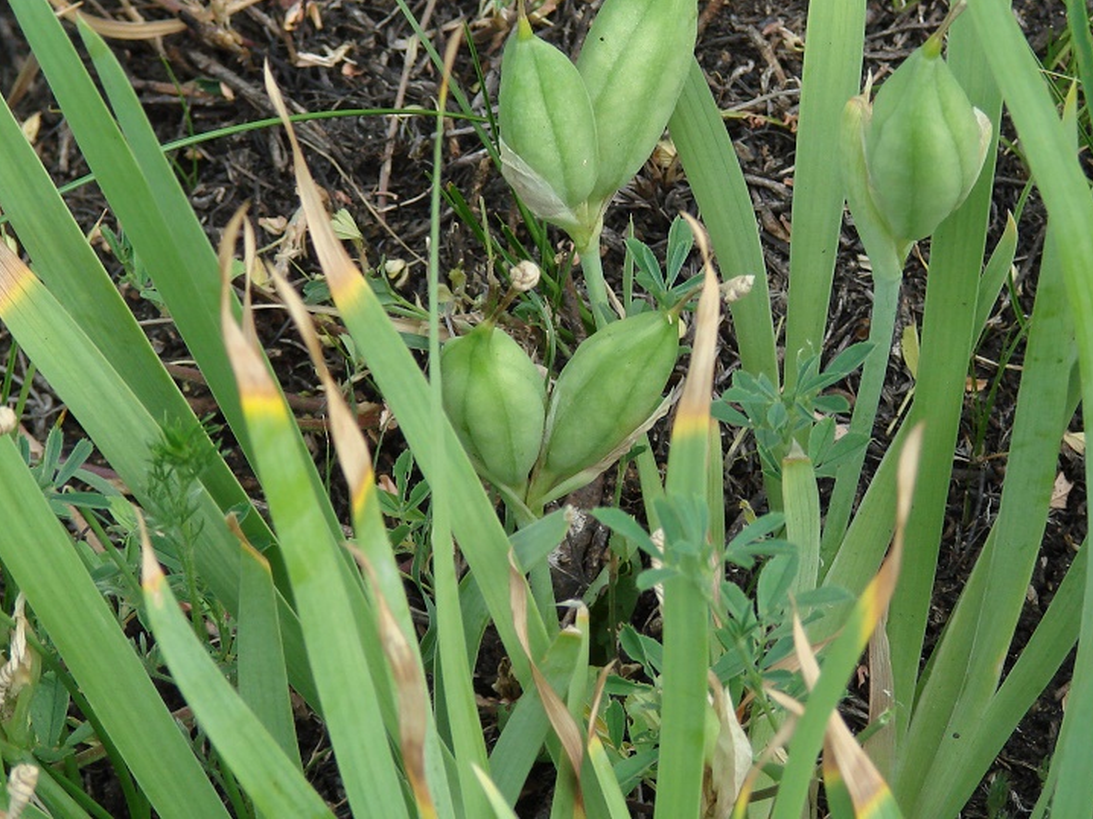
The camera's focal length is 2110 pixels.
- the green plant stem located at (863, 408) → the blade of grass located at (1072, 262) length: 7.5 centimeters
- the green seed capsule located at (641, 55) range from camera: 39.1 centimeters
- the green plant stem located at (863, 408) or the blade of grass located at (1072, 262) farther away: the green plant stem
